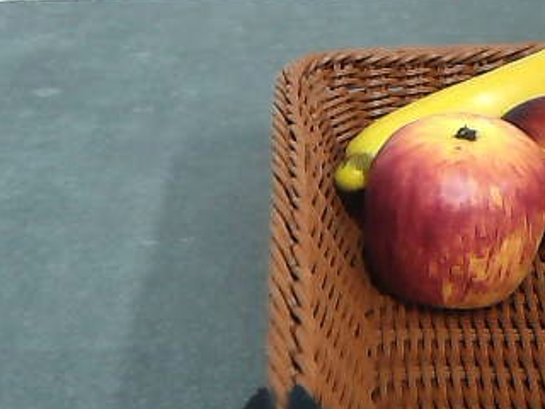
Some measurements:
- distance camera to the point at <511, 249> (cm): 27.7
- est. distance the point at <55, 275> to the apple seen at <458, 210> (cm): 18.1
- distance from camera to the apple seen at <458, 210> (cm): 27.0
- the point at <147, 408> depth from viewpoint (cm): 27.7
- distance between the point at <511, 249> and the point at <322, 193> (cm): 7.7
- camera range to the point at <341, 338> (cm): 25.8
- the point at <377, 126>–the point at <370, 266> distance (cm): 7.2
